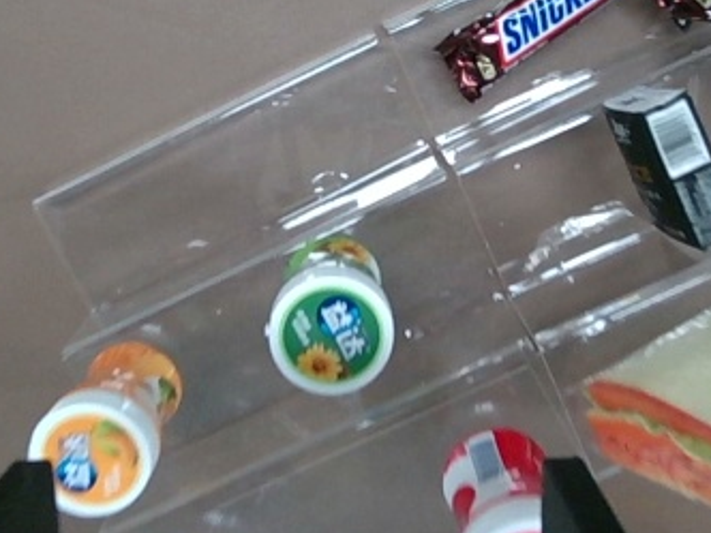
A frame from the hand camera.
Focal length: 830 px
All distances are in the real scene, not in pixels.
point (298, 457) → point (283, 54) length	9 inches
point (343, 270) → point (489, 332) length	8 inches
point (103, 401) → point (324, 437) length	4 inches
